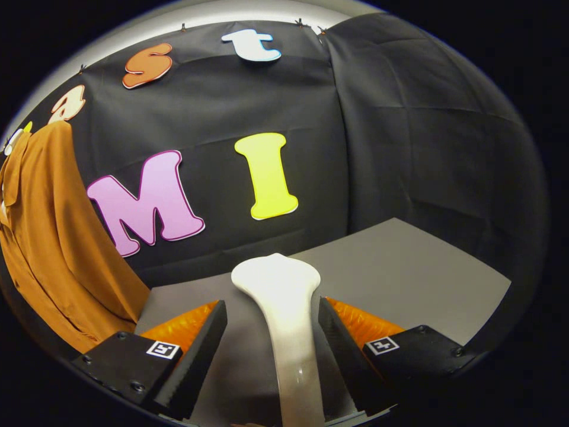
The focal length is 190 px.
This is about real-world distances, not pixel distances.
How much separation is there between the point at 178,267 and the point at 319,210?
0.597 metres

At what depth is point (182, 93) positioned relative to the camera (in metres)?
0.449

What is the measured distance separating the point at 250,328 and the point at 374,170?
2.357 ft

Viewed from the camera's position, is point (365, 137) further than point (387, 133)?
Yes

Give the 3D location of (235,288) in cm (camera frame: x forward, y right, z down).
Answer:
(24.9, -6.8, 12.1)

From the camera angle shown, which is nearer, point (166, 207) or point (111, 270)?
point (111, 270)

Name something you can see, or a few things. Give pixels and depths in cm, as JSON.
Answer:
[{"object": "black cloth wall", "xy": [409, 136], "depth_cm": 52.8}]

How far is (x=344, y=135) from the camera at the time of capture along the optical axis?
2.299 ft

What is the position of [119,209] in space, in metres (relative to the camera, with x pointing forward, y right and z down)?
(0.471, -0.543, -0.025)

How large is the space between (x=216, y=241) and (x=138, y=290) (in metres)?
0.415

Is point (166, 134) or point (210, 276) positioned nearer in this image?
point (166, 134)

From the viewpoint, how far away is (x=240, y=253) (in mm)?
689

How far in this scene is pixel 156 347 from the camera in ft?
0.178

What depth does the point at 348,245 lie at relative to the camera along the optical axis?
0.306 meters

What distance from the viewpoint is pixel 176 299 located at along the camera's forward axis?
235mm

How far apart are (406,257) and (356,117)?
64.5cm

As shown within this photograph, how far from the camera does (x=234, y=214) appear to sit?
0.638 m

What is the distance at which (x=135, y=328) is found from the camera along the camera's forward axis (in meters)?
0.170
